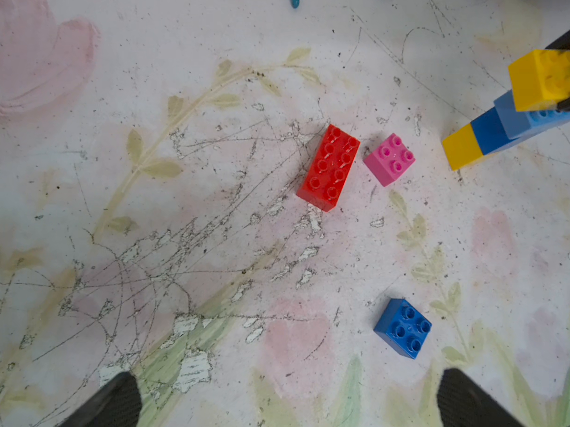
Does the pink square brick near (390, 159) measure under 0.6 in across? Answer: No
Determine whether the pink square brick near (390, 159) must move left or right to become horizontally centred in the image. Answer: left
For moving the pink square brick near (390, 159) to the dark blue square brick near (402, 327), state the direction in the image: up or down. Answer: down
